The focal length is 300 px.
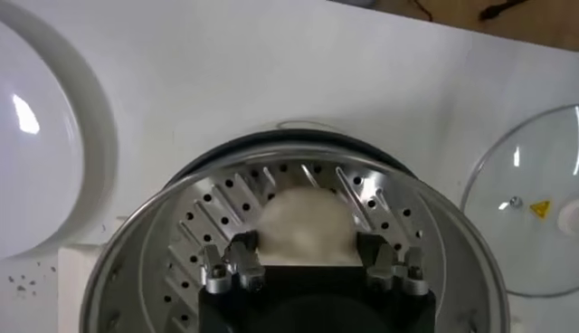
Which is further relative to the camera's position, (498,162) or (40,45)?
(498,162)

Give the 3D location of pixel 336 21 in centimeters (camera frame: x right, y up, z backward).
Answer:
(5.2, 17.6, -35.5)

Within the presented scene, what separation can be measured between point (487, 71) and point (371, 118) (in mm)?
158

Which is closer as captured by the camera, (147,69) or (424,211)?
(424,211)

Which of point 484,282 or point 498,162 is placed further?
point 498,162

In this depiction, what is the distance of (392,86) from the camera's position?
0.376 meters

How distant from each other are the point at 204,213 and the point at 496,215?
393 millimetres

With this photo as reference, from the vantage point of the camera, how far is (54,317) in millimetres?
448

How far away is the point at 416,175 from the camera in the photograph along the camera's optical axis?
0.405m

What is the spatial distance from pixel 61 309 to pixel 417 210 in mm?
293

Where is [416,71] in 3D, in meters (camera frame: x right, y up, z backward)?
(0.156, 0.121, -0.372)

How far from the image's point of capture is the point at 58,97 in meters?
0.344

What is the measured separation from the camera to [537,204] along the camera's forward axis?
40.4cm

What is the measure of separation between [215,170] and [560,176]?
0.462 meters

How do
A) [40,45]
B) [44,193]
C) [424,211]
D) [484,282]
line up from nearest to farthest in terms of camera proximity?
[484,282], [424,211], [40,45], [44,193]

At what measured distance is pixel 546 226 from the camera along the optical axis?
0.415 metres

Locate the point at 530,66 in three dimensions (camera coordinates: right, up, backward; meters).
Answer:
(0.303, 0.129, -0.375)

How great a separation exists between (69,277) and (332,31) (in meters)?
0.354

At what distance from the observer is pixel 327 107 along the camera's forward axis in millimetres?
379

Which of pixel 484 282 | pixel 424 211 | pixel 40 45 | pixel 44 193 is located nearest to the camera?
pixel 484 282

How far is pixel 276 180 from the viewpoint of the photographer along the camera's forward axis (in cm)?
24.9

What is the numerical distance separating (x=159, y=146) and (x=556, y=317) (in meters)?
0.652

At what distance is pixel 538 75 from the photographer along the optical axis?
37.8 centimetres
